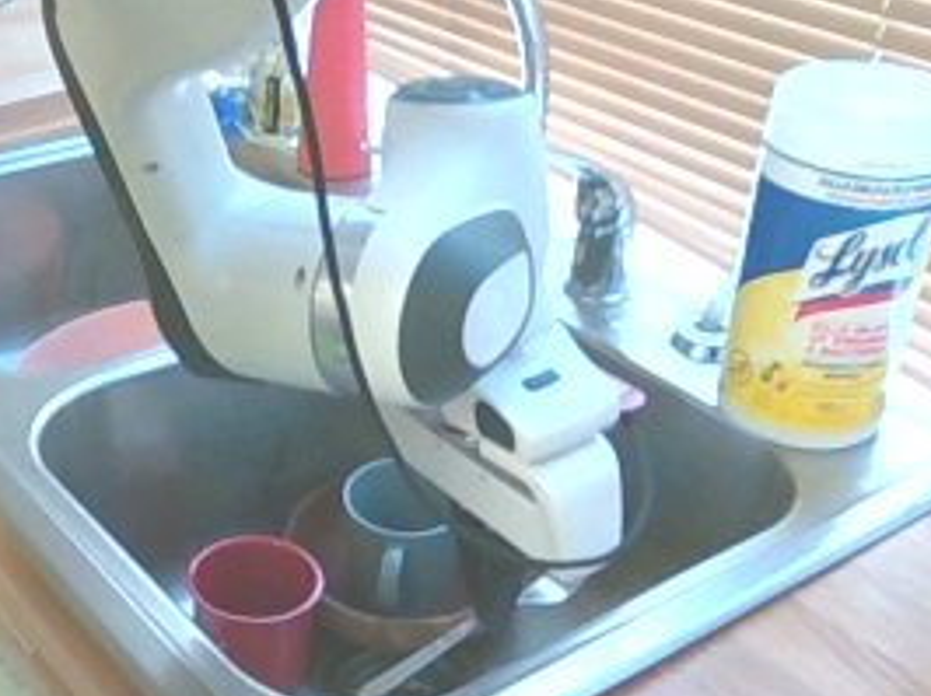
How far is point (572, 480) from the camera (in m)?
0.716
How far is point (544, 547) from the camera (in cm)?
75.0
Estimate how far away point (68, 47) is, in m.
0.541
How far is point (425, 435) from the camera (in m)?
0.825
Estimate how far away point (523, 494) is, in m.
0.749
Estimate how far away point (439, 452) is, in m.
0.818
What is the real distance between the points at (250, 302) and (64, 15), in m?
0.166
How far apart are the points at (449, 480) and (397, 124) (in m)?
0.235
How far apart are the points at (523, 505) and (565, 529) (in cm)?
3.7
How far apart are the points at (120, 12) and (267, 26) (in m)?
0.051
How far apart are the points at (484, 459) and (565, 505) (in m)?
0.074
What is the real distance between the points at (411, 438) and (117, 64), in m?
0.368
